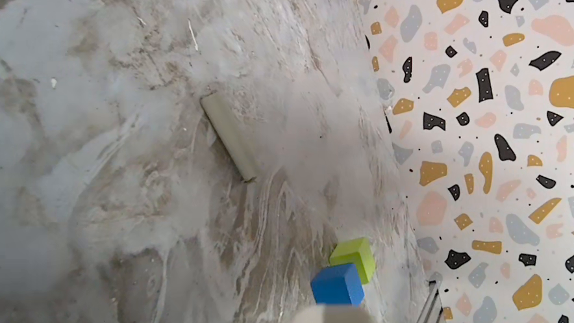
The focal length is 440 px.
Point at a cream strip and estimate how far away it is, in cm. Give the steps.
Location: (227, 138)
Edges: (209, 95), (256, 177)
Apparent size = sqrt((256 - 209)^2 + (177 - 95)^2) = 95 px
Actual size ≈ 5.8 cm
Depth = focal length * actual size / apparent size = 440 * 5.8 / 95 = 26.9 cm
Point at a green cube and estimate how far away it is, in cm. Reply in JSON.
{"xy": [354, 255], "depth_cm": 37.8}
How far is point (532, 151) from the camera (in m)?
0.742
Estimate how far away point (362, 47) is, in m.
0.706
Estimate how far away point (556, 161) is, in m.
0.734
